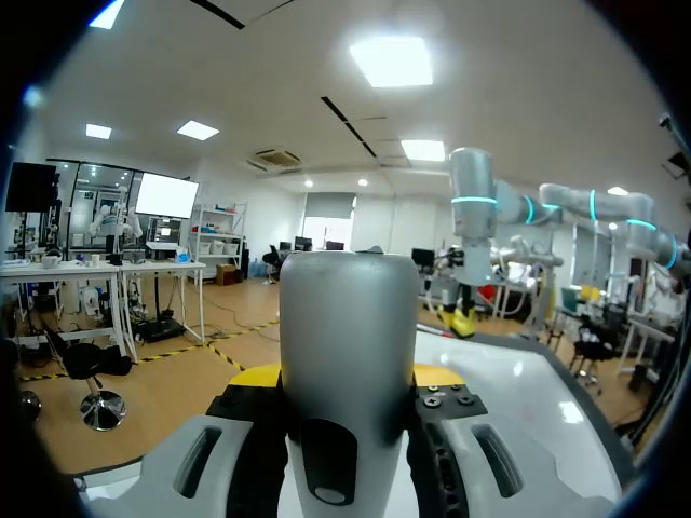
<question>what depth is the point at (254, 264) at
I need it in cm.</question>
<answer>about 520.0 cm</answer>
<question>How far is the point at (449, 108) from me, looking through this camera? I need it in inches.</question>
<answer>about 72.9 in</answer>
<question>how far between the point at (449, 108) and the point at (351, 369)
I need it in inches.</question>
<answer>about 106.6 in</answer>
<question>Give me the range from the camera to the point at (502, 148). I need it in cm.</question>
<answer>about 228.1 cm</answer>
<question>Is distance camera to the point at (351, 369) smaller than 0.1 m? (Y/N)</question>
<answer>Y</answer>
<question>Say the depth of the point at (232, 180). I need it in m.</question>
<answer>about 4.374 m</answer>
